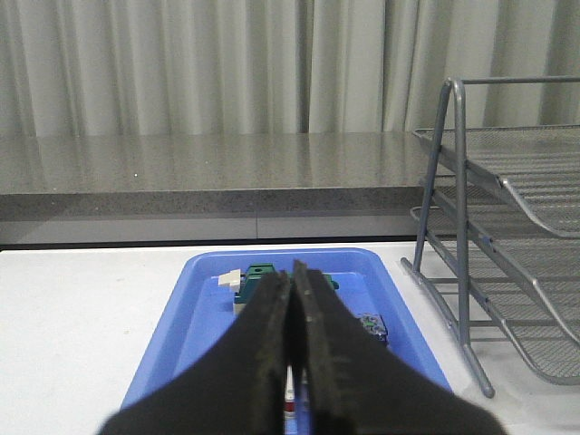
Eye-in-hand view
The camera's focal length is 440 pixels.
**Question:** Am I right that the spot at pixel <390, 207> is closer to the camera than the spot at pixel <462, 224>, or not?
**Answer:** no

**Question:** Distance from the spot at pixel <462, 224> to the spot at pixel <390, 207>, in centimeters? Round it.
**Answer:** 29 cm

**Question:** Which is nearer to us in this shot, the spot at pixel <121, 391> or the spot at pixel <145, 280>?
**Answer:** the spot at pixel <121, 391>

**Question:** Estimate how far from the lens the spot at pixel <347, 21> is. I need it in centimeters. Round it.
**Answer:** 119 cm

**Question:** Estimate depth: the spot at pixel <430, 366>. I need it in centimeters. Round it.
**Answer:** 39 cm

